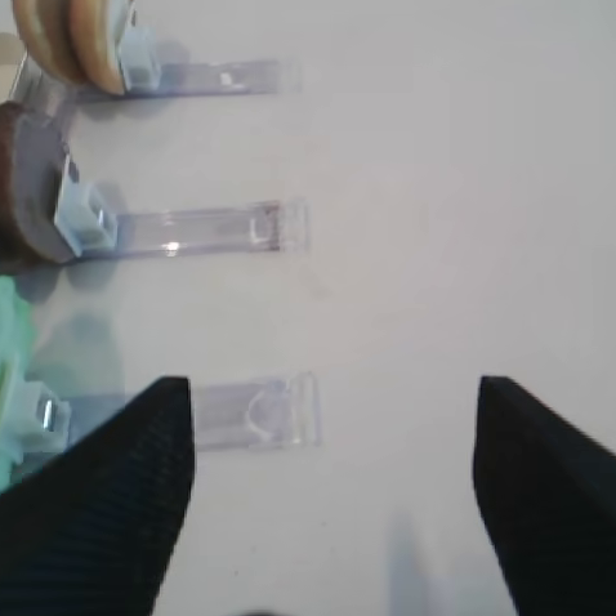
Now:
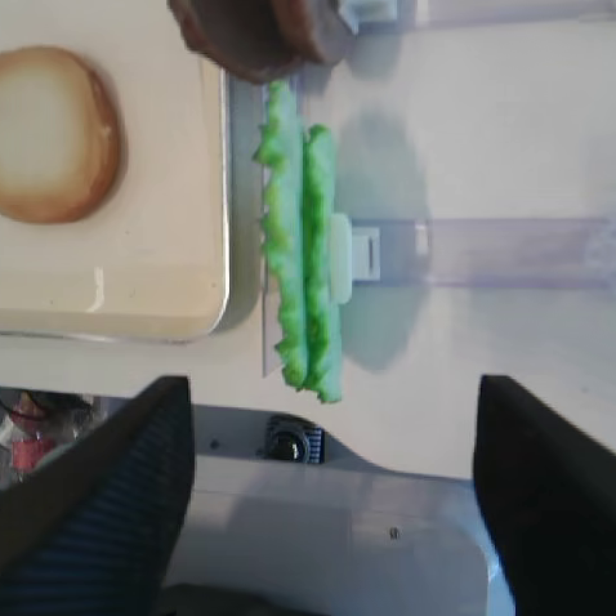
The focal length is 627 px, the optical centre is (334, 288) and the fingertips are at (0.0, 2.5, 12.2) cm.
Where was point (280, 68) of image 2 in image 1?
[2, 264]
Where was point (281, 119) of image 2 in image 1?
out of view
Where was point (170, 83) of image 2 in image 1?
out of view
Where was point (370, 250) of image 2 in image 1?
[52, 413]
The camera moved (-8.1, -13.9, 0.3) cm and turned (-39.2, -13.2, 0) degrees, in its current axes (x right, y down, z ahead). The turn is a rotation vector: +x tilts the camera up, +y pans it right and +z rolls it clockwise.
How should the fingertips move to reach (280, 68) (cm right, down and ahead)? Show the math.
In image 1: (2, 264)
Lens distortion: small
With the camera's turn undone = (2, 264) rotated by (39.2, 13.2, 0) degrees = (104, -233)
Disparity in y = -233 - 68 = -301 px
Pixels from centre = -233 - 288 = -521 px
Depth = (focal length * move down - pixels from centre * move ahead) / disparity = (627 * (-13.9) - (-521) * 0.3) / (-301) = (-8715.3 - (-156.3)) / (-301) = -8559 / (-301) = 28.4 cm
Right of the camera = (x - centre x) * depth / focal length = (280 - 334) * 28.4 / 627 = -2.4 cm
Down from the camera = (y - centre y) * depth / focal length = (68 - 288) * 28.4 / 627 = -10.0 cm
From the fingertips = (right, down, depth) - fingertips = (-2.4, -10.0, 28.4) - (0.0, 2.5, 12.2) = (-2.4, -12.5, 16.2) cm
Is that point where the fingertips would close? no
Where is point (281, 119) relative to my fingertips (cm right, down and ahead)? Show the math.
In image 1: out of view, so can't triangulate
Depth ≈ 20.4 cm
Right of the camera = (x - centre x) * depth / focal length = (281 - 334) * 20.4 / 627 = -1.7 cm
Down from the camera = (y - centre y) * depth / focal length = (119 - 288) * 20.4 / 627 = -5.5 cm
From the fingertips = (right, down, depth) - fingertips = (-1.7, -5.5, 20.4) - (0.0, 2.5, 12.2) = (-1.7, -8.0, 8.2) cm
Is that point where the fingertips would close? no
